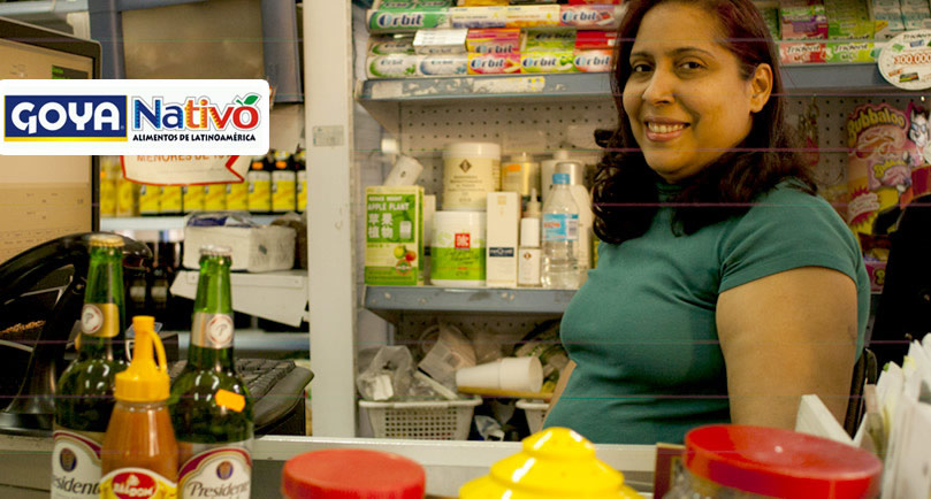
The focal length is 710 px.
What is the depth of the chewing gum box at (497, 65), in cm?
173.1
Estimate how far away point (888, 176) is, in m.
1.642
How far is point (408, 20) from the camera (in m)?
1.812
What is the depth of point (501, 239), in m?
1.782
